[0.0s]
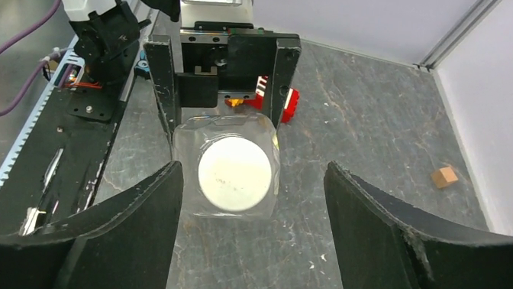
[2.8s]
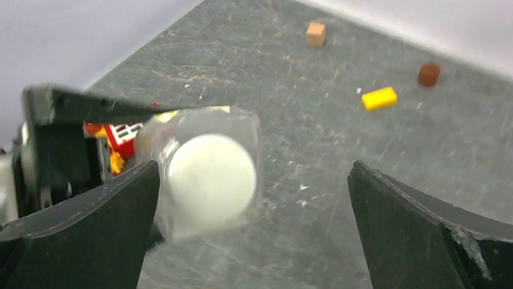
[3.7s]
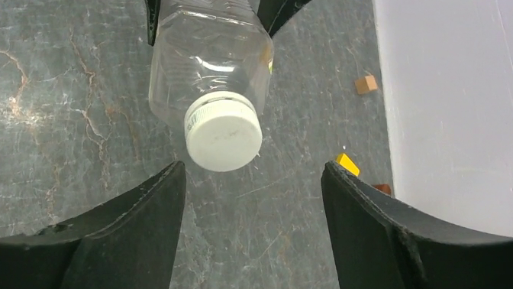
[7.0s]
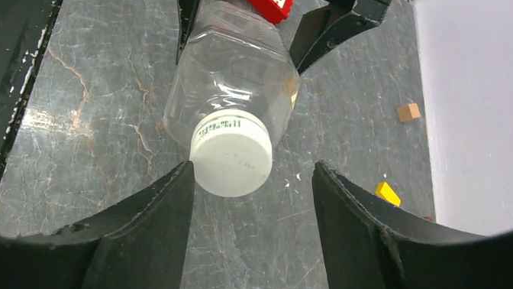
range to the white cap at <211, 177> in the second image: 14.2 centimeters.
